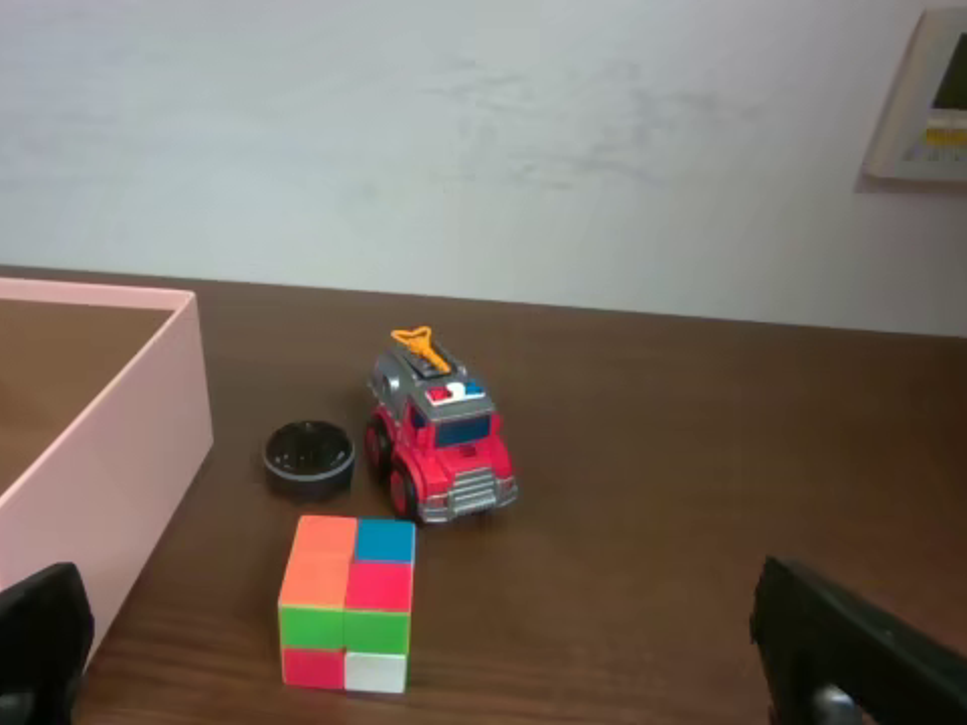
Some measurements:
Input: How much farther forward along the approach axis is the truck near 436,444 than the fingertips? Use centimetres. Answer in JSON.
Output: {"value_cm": 22.2}
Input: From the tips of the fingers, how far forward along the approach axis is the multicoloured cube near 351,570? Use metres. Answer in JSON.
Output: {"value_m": 0.131}
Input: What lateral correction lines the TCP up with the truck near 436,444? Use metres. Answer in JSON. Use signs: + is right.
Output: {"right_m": 0.015}
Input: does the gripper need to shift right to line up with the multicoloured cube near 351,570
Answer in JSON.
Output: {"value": false}
